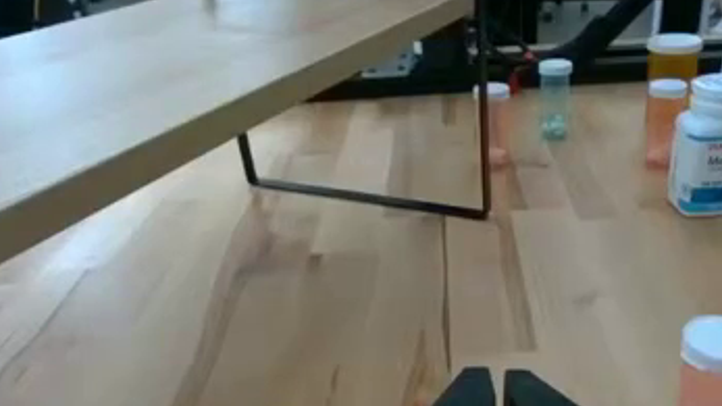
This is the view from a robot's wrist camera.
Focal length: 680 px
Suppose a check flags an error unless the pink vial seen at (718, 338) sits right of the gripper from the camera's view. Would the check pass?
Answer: yes
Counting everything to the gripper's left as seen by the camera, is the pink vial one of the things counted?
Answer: no
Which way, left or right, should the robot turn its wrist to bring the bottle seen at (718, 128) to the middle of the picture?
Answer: right
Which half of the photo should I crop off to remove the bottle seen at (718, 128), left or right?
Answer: right
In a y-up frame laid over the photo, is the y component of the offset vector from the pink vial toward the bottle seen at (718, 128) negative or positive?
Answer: positive
